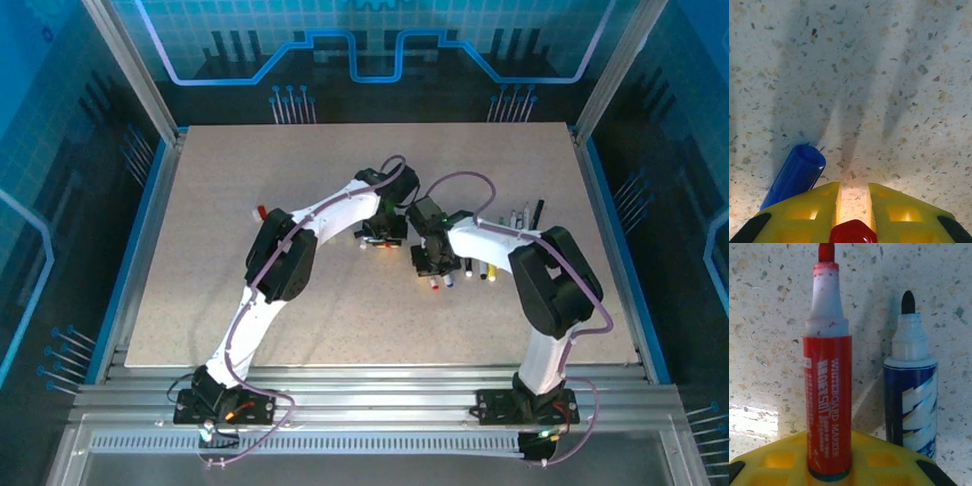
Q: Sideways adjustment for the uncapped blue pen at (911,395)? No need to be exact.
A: right: 3 centimeters
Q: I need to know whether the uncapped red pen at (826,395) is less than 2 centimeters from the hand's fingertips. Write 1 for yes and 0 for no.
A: 0
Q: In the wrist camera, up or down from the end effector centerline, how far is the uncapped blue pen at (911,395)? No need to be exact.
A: up: 3 centimeters
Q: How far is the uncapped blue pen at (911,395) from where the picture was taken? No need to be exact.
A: 7 centimeters
